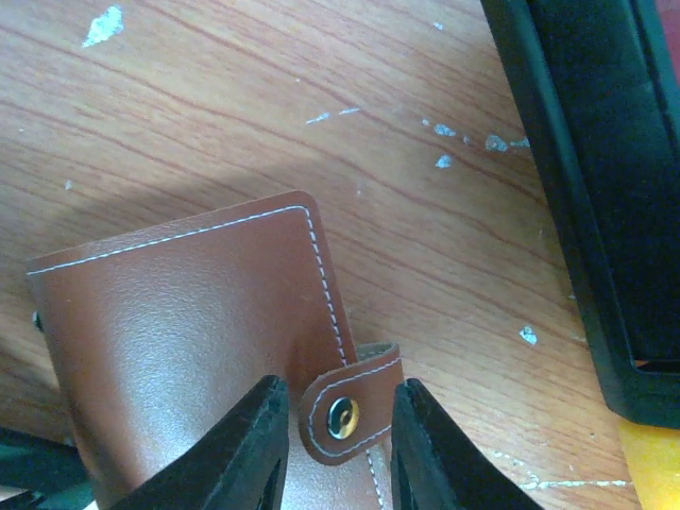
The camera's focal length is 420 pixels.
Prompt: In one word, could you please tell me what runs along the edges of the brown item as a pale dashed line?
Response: Stitching

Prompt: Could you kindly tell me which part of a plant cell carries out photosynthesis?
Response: The chloroplast

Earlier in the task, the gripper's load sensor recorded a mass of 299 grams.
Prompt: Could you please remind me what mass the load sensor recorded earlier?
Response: The load sensor recorded a mass of 299 grams.

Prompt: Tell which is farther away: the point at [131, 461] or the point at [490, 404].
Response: point at [490, 404]

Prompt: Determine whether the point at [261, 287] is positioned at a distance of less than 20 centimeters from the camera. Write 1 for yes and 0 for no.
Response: 1

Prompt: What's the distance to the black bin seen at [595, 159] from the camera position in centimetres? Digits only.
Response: 8.9

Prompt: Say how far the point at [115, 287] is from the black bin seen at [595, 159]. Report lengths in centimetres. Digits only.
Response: 11.6

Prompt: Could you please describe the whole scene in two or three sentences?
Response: A brown leather-like item with a snap strap lies on a worn, wood-patterned surface, with two black gripper fingers reaching in from the bottom edge. A dark, open container stands at the right, with part of something yellow below it. Small pale chips are scattered across the surface.

